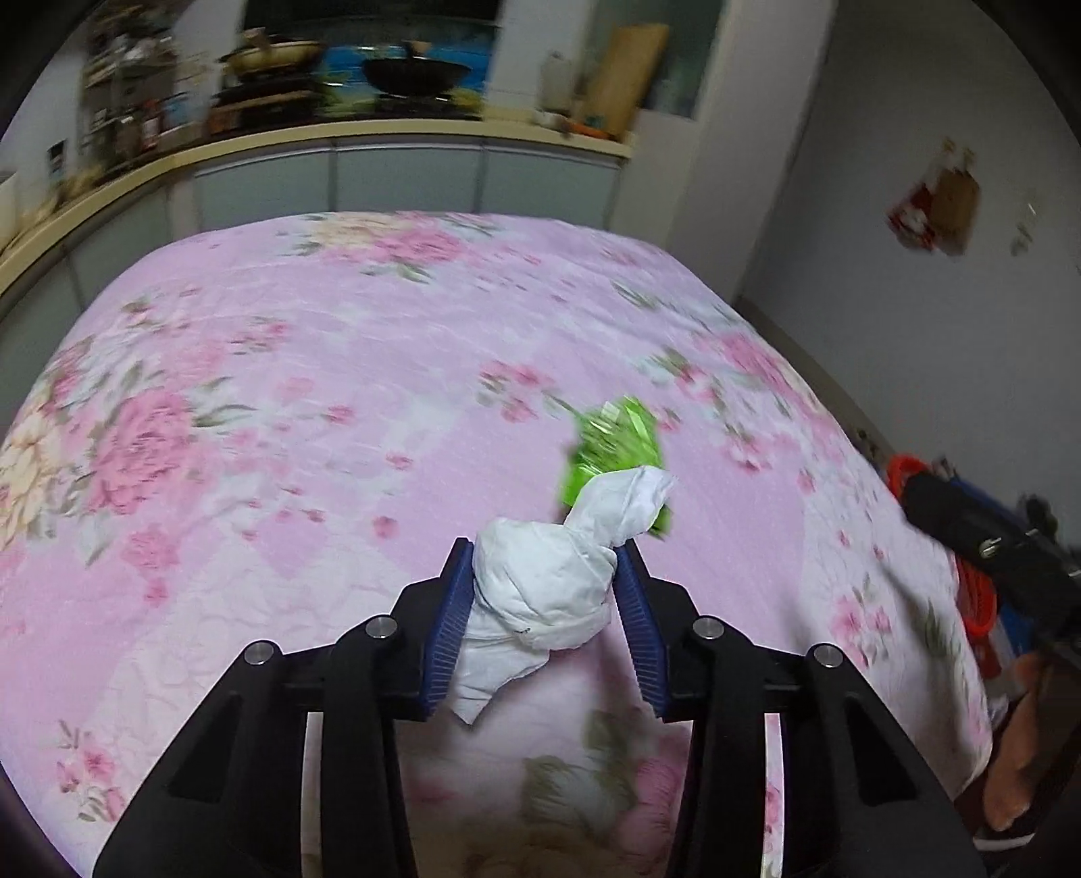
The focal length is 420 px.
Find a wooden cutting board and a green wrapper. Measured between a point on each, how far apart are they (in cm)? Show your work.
Wooden cutting board: pixel (602, 98), depth ≈ 86.2 cm
Green wrapper: pixel (617, 434), depth ≈ 17.2 cm
Offset in the image plane ≈ 99.8 cm
Depth offset = 86.2 − 17.2 = 69.0 cm
Straight-line distance = √(offset in the image plane² + depth offset²) = √(99.8² + 69.0²) = 121.3 cm
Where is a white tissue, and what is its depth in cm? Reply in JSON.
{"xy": [542, 577], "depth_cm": 10.3}
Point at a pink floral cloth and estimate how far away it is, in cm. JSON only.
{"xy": [268, 431], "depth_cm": 16.4}
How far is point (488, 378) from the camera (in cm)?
21.9
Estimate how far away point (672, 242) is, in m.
0.86
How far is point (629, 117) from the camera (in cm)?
82.4
